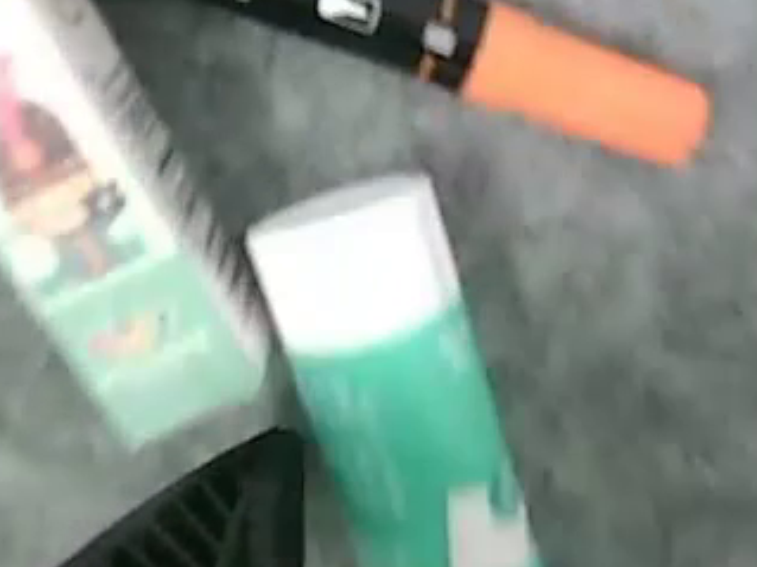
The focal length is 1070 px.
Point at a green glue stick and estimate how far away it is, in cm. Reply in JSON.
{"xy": [354, 262], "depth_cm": 10.9}
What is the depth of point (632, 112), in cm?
11.4
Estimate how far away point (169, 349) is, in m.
0.107
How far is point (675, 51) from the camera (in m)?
0.117
